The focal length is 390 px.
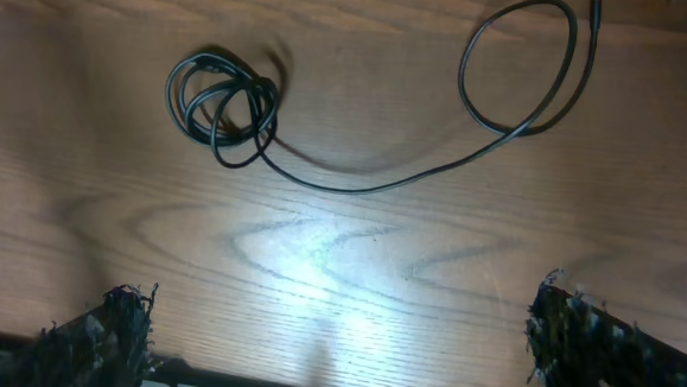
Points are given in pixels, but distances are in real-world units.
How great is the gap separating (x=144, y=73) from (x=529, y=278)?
0.430m

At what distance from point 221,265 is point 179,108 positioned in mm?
169

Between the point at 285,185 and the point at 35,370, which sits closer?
the point at 35,370

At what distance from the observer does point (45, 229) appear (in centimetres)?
42.7

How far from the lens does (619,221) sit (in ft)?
1.172

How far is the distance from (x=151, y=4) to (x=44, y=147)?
0.655ft

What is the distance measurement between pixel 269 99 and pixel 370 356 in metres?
0.287

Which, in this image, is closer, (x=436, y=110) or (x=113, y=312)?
(x=113, y=312)

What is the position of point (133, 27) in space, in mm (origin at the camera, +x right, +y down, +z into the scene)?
(-207, -163, 365)

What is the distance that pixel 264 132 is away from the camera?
1.230 ft

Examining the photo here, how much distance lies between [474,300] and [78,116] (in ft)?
1.477

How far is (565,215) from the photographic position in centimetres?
36.1

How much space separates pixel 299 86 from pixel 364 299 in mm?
224

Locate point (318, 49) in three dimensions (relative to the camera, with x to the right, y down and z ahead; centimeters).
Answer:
(-2.3, -13.3, 35.2)

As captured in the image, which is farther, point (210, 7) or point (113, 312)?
point (210, 7)

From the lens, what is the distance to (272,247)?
400 mm

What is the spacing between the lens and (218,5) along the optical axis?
35.3cm

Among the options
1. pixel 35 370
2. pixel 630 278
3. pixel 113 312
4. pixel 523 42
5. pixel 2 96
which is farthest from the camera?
pixel 2 96

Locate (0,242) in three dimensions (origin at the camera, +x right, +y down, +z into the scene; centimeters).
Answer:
(-40.6, 5.9, 43.7)

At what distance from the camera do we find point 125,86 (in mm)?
379

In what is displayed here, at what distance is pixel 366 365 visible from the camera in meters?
0.418

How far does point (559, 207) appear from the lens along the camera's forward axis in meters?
0.360

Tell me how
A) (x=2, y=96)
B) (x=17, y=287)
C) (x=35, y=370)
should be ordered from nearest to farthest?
1. (x=35, y=370)
2. (x=2, y=96)
3. (x=17, y=287)
